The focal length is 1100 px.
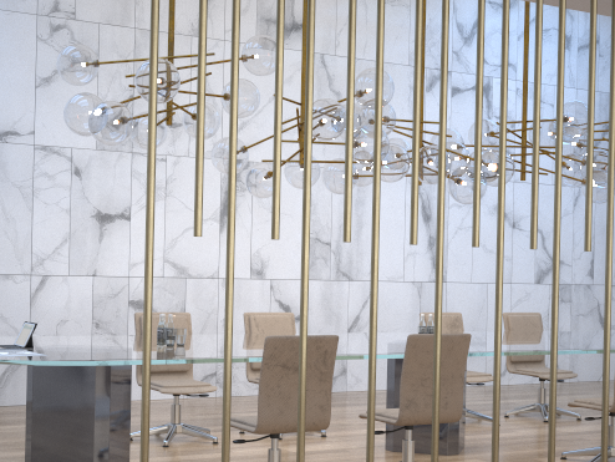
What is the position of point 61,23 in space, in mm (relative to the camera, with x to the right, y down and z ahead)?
(-2389, -2016, 10766)

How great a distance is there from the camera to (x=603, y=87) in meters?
14.4

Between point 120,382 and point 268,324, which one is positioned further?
point 268,324

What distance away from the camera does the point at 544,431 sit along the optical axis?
31.7ft

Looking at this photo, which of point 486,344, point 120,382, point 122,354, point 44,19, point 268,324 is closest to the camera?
point 122,354

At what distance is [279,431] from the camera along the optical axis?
6.41m

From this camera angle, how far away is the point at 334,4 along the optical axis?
12361mm

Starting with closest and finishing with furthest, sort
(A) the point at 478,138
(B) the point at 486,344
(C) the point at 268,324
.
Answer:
(A) the point at 478,138 → (B) the point at 486,344 → (C) the point at 268,324

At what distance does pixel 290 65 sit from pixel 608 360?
8688mm

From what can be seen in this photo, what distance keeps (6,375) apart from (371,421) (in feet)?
25.7

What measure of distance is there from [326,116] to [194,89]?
14.5 feet

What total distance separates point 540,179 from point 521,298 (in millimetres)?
1507

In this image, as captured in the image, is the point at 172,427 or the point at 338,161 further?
the point at 172,427

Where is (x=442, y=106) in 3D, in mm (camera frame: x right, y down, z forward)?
(415, -382, 3413)

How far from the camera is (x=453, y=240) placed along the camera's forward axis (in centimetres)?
1316

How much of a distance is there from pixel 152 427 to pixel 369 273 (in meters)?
4.48

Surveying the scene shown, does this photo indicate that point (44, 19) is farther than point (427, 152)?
Yes

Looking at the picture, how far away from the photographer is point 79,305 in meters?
10.8

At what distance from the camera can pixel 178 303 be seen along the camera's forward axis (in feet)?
37.2

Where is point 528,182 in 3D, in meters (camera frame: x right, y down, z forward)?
(2.74, -0.60, 13.76)

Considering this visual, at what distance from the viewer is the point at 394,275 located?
41.7 ft

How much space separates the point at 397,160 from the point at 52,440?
303 centimetres

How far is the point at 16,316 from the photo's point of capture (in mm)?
10483
